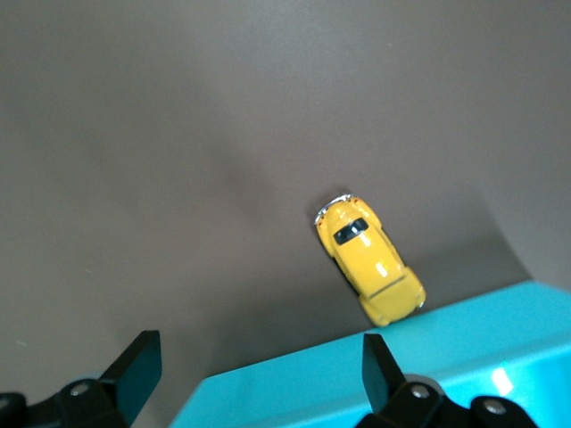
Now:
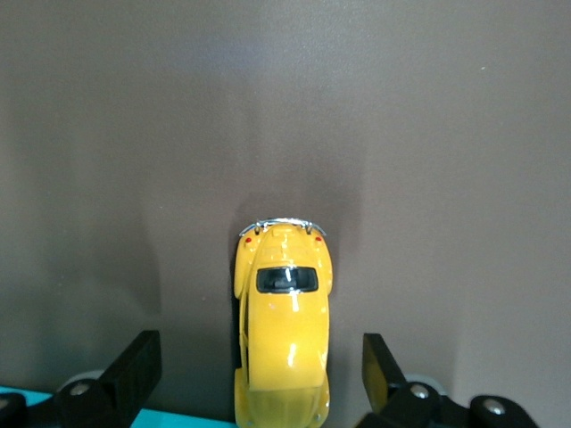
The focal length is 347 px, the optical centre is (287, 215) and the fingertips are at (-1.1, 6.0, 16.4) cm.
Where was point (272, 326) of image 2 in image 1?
[356, 257]
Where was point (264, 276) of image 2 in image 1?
[338, 236]
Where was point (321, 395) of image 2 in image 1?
[414, 284]
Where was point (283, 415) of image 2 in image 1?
[395, 304]
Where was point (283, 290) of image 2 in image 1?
[350, 237]
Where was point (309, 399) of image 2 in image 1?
[404, 288]
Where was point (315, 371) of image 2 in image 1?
[397, 271]
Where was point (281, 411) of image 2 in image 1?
[392, 302]
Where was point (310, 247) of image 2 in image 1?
[354, 207]
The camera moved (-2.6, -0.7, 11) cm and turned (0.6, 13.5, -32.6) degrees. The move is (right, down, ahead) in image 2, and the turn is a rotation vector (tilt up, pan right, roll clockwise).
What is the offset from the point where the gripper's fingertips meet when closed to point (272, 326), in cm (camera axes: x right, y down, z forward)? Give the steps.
In image 1: (356, 257)
Lens distortion: small
Without the rotation = (356, 257) rotated by (-0.6, -13.5, 32.6) degrees = (244, 268)
Disparity in y = 268 - 326 = -58 px
Pixels from centre = 268 - 215 = 53 px
Depth = (focal length * move down - pixels from centre * move ahead) / disparity = (347 * (-0.7) - 53 * 11) / (-58) = (-242.9 - 583) / (-58) = -825.9 / (-58) = 14.2 cm
Right of the camera = (x - centre x) * depth / focal length = (272 - 287) * 14.2 / 347 = -0.6 cm
Down from the camera = (y - centre y) * depth / focal length = (326 - 215) * 14.2 / 347 = 4.5 cm
From the fingertips = (right, down, depth) - fingertips = (-0.6, 4.5, 14.2) - (-1.1, 6.0, 16.4) = (0.5, -1.5, -2.2) cm
Would closing now pinch that exact spot? maybe
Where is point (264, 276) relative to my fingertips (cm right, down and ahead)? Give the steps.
In image 1: (338, 236)
Lens distortion: small
Without the rotation = (338, 236) rotated by (-0.6, -13.5, 32.6) degrees = (240, 241)
Disparity in y = 241 - 276 = -35 px
Pixels from centre = 241 - 215 = 26 px
Depth = (focal length * move down - pixels from centre * move ahead) / disparity = (347 * (-0.7) - 26 * 11) / (-35) = (-242.9 - 286) / (-35) = -528.9 / (-35) = 15.1 cm
Right of the camera = (x - centre x) * depth / focal length = (264 - 287) * 15.1 / 347 = -1.0 cm
Down from the camera = (y - centre y) * depth / focal length = (276 - 215) * 15.1 / 347 = 2.7 cm
From the fingertips = (right, down, depth) - fingertips = (-1.0, 2.7, 15.1) - (-1.1, 6.0, 16.4) = (0.1, -3.3, -1.3) cm
Would closing now pinch that exact spot? no
